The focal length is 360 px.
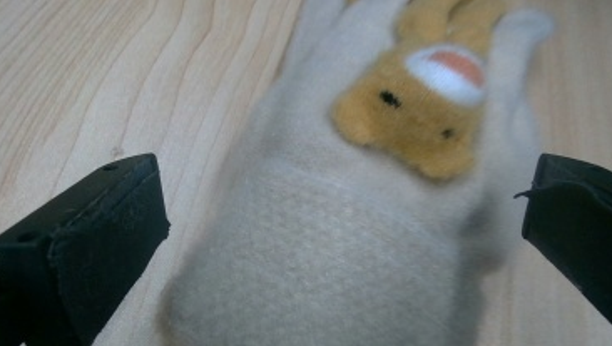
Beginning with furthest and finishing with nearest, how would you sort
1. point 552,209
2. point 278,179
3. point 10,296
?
point 278,179
point 552,209
point 10,296

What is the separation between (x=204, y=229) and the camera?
0.411 ft

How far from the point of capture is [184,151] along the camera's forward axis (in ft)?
0.452

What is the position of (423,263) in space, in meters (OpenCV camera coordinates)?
(0.029, 0.022, 0.088)

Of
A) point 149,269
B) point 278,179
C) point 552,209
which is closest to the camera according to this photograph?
point 552,209

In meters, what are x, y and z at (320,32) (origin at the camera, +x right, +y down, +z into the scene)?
(0.006, -0.060, 0.156)

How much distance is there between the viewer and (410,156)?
9.5 centimetres

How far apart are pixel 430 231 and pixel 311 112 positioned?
0.047m

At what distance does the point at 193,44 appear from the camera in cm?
16.2

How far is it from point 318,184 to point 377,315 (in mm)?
34

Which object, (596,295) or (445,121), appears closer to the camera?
(596,295)

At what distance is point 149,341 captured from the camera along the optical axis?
0.109 meters

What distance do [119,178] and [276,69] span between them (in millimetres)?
102

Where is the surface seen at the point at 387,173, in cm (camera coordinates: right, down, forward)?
(2.1, 0.0, 9.5)

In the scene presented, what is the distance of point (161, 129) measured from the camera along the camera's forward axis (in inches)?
5.54

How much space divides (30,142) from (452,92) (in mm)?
142

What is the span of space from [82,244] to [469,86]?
8.9 centimetres

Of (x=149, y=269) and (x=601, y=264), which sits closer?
(x=601, y=264)

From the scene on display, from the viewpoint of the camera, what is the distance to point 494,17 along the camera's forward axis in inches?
5.84

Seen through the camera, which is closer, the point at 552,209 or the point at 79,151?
the point at 552,209

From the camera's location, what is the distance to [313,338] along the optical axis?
0.261 feet

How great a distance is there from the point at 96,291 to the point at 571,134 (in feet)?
0.625

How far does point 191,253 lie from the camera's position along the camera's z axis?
12.1 centimetres
